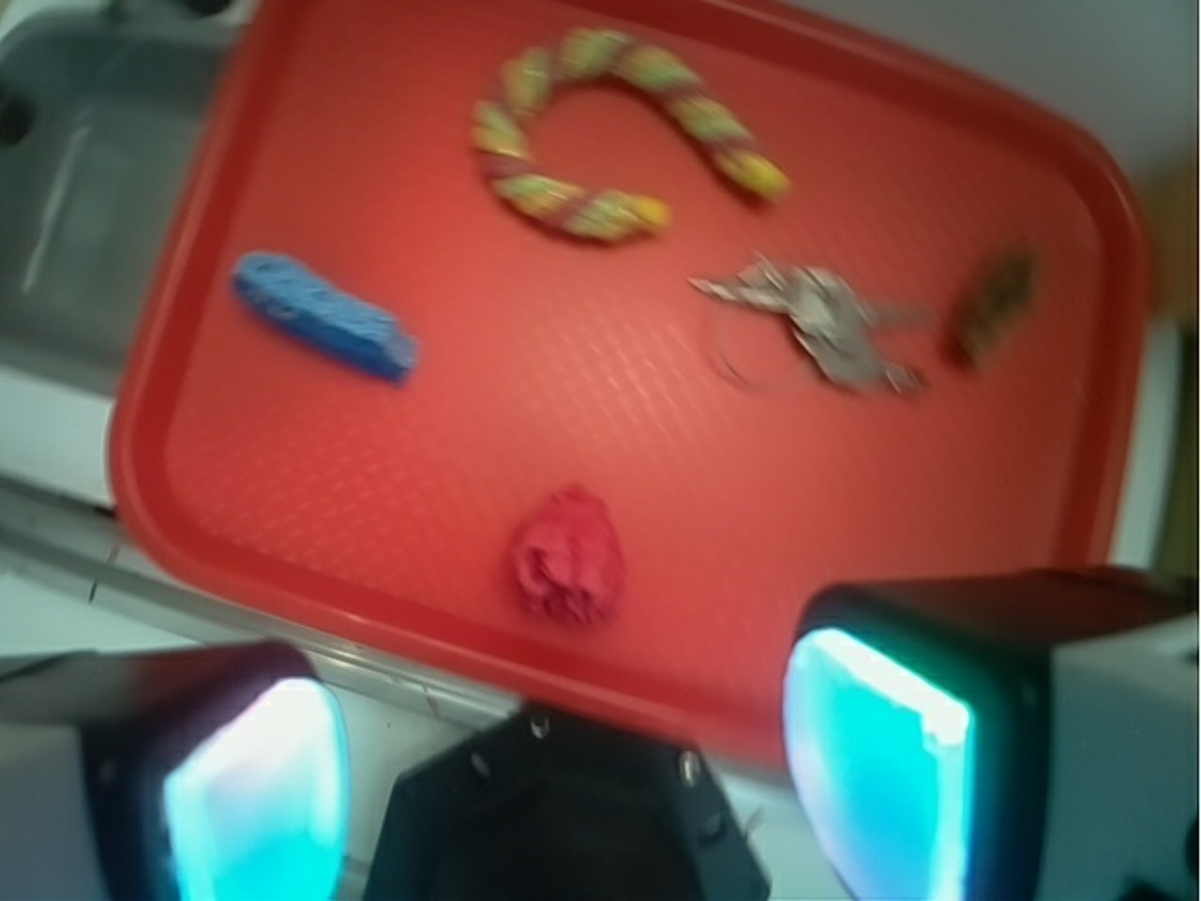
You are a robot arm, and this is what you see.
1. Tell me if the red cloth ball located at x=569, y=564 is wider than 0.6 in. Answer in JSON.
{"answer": true}
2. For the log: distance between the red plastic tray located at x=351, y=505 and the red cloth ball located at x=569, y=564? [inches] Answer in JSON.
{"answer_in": 3.9}
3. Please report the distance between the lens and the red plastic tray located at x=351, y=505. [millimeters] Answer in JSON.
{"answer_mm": 247}
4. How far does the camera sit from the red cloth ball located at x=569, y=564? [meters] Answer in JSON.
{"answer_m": 0.206}
